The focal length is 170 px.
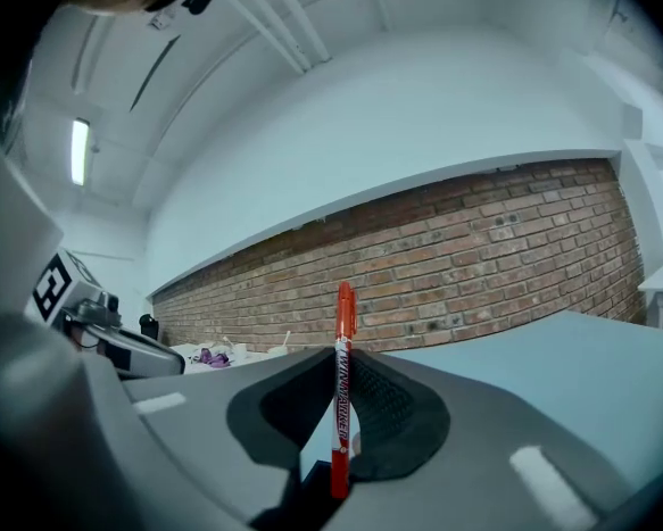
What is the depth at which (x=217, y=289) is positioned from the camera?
46.97 inches

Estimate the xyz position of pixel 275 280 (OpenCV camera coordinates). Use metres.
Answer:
(-0.308, 0.081, 0.931)

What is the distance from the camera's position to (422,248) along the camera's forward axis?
62.7cm

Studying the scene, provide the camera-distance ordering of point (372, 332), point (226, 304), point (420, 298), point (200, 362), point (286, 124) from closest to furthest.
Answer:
point (420, 298), point (372, 332), point (200, 362), point (286, 124), point (226, 304)

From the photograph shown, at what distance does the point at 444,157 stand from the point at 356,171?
340 mm

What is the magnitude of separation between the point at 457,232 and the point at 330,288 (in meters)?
0.59

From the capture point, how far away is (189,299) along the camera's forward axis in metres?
1.44

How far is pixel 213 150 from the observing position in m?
1.29

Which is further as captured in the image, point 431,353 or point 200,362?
point 200,362

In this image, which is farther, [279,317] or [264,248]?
[264,248]

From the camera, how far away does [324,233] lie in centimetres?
82.5

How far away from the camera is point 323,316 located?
78.5 centimetres

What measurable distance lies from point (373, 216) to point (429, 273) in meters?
0.34

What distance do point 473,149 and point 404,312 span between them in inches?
26.99

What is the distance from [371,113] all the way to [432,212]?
0.54 metres

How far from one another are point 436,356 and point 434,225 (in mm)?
493

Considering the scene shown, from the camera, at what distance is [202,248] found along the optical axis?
111.4 cm

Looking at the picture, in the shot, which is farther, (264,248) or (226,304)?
(226,304)

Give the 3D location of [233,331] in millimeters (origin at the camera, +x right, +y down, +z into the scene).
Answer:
(-681, 453, 1073)

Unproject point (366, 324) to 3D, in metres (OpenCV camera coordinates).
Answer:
(0.147, 0.251, 0.694)

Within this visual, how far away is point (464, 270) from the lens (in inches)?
21.55

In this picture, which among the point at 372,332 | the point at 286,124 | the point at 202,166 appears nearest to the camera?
the point at 372,332

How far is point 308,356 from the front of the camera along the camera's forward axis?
9.2 cm
